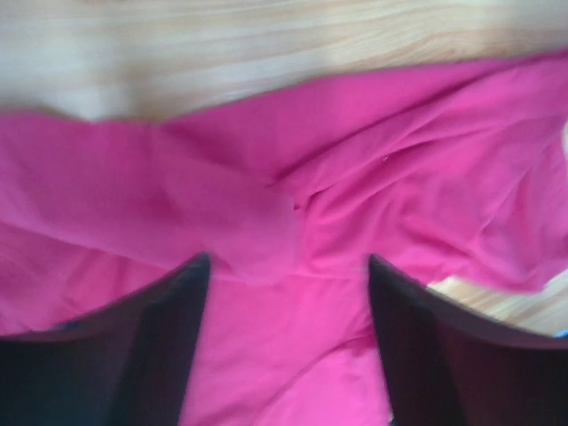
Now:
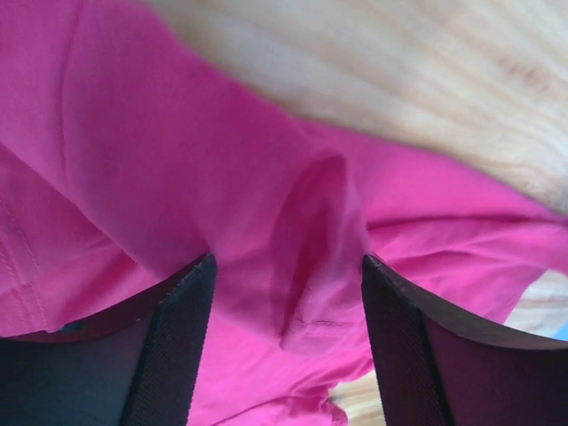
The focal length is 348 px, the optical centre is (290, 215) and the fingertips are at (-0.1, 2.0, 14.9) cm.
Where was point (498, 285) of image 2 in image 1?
[505, 155]
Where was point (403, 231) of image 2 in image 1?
[330, 154]
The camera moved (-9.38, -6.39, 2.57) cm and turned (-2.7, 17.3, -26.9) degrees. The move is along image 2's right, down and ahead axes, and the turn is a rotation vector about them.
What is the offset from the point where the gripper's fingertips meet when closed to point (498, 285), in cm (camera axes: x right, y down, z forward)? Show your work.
Same point in image 1: (505, 155)
Lens distortion: small
Without the rotation = (505, 155) rotated by (2.7, -17.3, 26.9) degrees = (389, 216)
Parallax in x = 389 - 498 = -109 px
Pixels from centre = 389 - 290 = 99 px
Depth = (focal length × move right - pixels from centre × move ahead) / parallax = (348 × (-9.38) - 99 × 2.57) / (-109) = (-3264.24 - 254.43) / (-109) = -3518.67 / (-109) = 32.3 cm
Right of the camera ≈ 19.6 cm
Down from the camera ≈ 6.6 cm
Offset = (right, down, depth) - fingertips = (19.6, 6.6, 32.3) - (-0.1, 2.0, 14.9) = (19.7, 4.6, 17.4) cm
Would the fingertips close on that exact spot? no
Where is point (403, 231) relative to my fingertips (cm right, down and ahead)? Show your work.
Same point in image 1: (330, 154)
Lens distortion: small
Without the rotation = (330, 154) rotated by (2.7, -17.3, 26.9) degrees = (255, 138)
Parallax in x = 255 - 403 = -148 px
Pixels from centre = 255 - 290 = -35 px
Depth = (focal length × move right - pixels from centre × move ahead) / parallax = (348 × (-9.38) - (-35) × 2.57) / (-148) = (-3264.24 - (-89.95)) / (-148) = -3174.29 / (-148) = 21.4 cm
Right of the camera = (x - centre x) × depth / focal length = (403 - 290) × 21.4 / 348 = 6.9 cm
Down from the camera = (y - centre y) × depth / focal length = (231 - 215) × 21.4 / 348 = 1.0 cm
Offset = (right, down, depth) - fingertips = (6.9, 1.0, 21.4) - (-0.1, 2.0, 14.9) = (7.0, -1.0, 6.5) cm
Would the fingertips close on that exact spot? no
